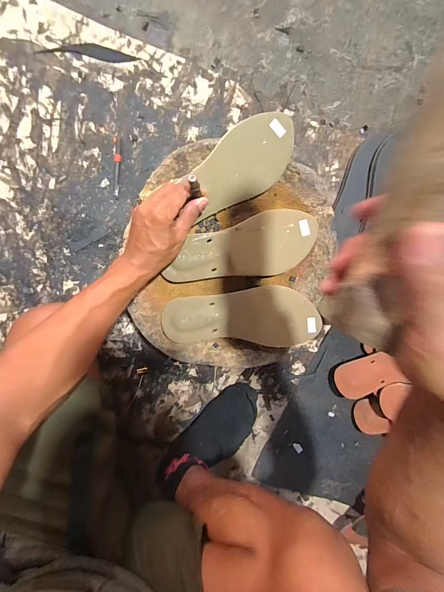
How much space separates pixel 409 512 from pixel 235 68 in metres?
0.646

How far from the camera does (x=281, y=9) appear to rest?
0.513m

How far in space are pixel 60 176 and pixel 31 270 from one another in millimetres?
168

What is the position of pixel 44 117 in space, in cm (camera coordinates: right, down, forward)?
(-28.8, -29.0, 49.3)

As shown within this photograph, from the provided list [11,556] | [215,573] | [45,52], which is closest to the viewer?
[215,573]

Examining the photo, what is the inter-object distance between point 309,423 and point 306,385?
0.262 ft

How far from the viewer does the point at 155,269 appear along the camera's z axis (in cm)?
40.1

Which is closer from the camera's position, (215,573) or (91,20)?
(215,573)

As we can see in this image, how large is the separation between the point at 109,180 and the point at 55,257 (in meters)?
0.163

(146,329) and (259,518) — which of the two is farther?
(146,329)

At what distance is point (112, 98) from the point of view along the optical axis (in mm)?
499

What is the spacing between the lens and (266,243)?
0.473 m

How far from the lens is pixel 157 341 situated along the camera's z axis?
0.479 m

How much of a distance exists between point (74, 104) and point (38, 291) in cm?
31.4

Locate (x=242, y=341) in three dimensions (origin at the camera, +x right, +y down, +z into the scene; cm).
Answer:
(3.4, 7.6, 50.3)

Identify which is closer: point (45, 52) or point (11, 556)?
point (11, 556)

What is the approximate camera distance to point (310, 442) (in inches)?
24.09

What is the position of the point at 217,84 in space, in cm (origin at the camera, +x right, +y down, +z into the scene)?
(-0.8, -35.9, 51.5)

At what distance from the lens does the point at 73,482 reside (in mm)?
404

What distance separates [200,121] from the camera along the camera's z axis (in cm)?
51.9

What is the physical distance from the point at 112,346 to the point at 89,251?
0.173 metres

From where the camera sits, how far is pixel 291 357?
59.0 centimetres

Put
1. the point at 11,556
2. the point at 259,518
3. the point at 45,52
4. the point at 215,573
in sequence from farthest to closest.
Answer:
the point at 45,52 > the point at 11,556 > the point at 259,518 > the point at 215,573
